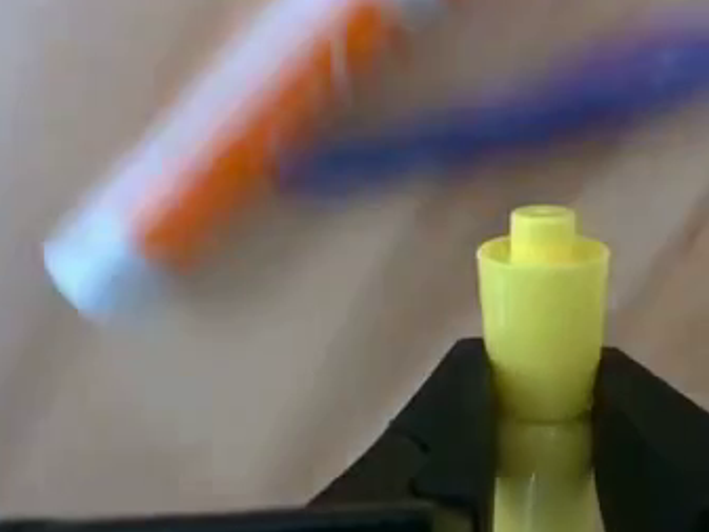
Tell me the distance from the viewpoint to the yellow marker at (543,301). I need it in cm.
8.8 cm
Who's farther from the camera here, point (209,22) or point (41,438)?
point (41,438)
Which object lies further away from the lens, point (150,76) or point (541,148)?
point (150,76)
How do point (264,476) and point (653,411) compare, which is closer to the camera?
point (653,411)
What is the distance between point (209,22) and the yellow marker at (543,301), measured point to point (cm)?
9.5 cm
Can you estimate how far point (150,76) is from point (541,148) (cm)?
8.2 cm
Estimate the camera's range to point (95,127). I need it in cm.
15.8 cm
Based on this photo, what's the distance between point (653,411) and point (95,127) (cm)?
13.0 cm
